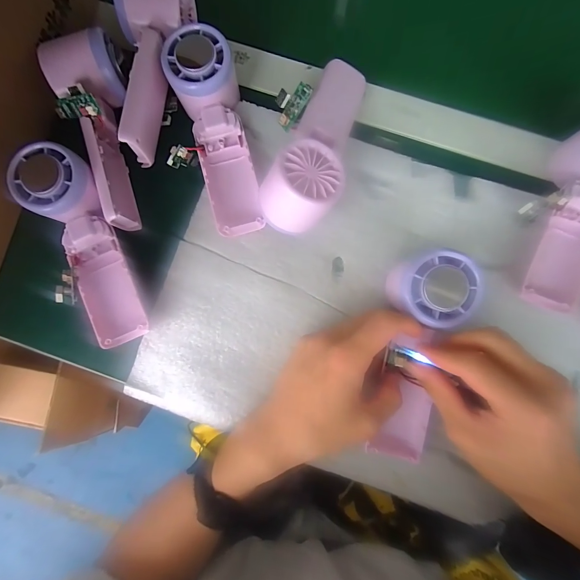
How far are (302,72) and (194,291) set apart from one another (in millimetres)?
238

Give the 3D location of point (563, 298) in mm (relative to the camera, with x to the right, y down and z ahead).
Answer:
(220, 7, 248)

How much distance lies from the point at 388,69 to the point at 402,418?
811 mm

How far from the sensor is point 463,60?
0.67m

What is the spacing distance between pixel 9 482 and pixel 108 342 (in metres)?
1.15

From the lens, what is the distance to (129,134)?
9.51 inches

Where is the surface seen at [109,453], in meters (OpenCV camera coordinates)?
(-0.572, 0.519, 0.977)

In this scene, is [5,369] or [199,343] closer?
[199,343]

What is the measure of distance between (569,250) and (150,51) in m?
0.38

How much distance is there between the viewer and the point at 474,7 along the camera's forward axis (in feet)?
2.01

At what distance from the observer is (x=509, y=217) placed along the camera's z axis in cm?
26.5

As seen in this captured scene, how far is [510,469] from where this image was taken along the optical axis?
0.630 feet

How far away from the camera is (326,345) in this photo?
8.57 inches

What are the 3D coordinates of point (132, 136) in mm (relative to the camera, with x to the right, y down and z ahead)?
(-124, -121, 244)

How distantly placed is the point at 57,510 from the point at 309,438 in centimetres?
121.6

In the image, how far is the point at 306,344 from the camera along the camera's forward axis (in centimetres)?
23.1

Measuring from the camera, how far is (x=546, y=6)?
0.56 metres

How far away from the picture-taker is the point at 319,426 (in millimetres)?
201

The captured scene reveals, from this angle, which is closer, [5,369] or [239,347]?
[239,347]

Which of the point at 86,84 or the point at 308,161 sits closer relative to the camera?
the point at 308,161

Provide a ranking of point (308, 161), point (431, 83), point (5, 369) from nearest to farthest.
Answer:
point (308, 161) → point (5, 369) → point (431, 83)

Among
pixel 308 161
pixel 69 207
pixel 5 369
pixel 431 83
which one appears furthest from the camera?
pixel 431 83

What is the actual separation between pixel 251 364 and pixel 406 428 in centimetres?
13.8
